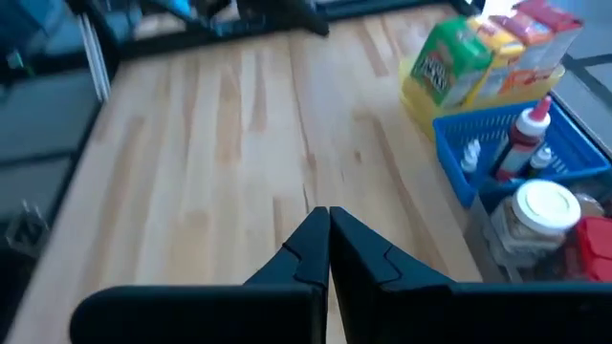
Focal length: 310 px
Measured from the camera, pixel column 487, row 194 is 321 mm away.
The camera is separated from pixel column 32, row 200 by 475 mm.
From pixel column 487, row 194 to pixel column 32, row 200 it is 630 mm.
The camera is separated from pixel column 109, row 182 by 479 mm.
